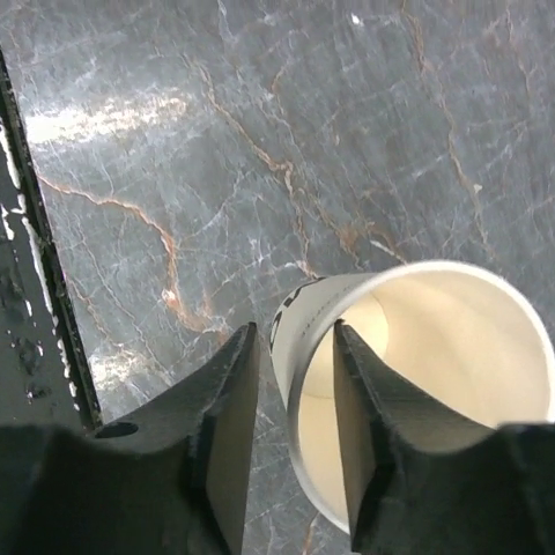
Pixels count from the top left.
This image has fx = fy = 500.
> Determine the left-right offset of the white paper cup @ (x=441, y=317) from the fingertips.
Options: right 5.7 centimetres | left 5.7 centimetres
right 5.7 centimetres
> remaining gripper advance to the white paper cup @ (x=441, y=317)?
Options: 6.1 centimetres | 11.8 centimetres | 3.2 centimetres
3.2 centimetres
